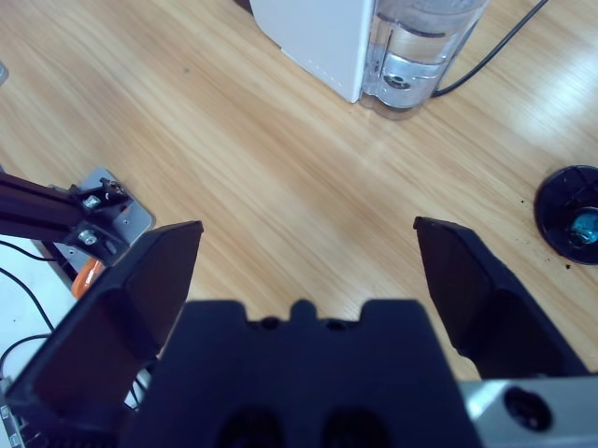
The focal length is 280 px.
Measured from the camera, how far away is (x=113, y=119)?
0.371 meters

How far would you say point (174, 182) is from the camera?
0.350 metres

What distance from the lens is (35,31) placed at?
16.15 inches

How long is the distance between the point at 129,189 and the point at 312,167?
23.5cm

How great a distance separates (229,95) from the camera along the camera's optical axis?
1.184 ft

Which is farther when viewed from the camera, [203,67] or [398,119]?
[203,67]

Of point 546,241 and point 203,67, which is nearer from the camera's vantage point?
point 546,241

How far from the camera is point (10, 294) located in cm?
34.9

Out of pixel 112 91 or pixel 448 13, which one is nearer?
pixel 448 13

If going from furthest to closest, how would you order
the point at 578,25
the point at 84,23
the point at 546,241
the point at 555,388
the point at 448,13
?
the point at 84,23 > the point at 578,25 > the point at 546,241 > the point at 448,13 > the point at 555,388

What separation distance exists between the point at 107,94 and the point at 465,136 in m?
0.471

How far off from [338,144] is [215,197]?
0.541ft

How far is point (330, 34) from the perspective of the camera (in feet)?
0.886

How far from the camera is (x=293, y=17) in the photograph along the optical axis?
0.954 feet

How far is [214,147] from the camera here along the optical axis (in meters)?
0.352

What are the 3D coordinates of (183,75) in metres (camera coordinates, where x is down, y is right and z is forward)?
(-0.219, -0.165, 0.372)

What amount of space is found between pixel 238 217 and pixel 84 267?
0.625ft

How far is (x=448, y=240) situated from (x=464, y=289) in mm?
18

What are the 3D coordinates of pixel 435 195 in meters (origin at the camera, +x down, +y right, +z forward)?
(-0.048, 0.149, 0.319)

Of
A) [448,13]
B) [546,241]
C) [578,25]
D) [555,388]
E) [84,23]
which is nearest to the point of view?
[555,388]

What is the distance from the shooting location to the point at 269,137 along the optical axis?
34.8cm

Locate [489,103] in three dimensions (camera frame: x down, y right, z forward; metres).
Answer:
(-0.161, 0.219, 0.329)

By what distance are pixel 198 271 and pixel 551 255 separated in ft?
1.304
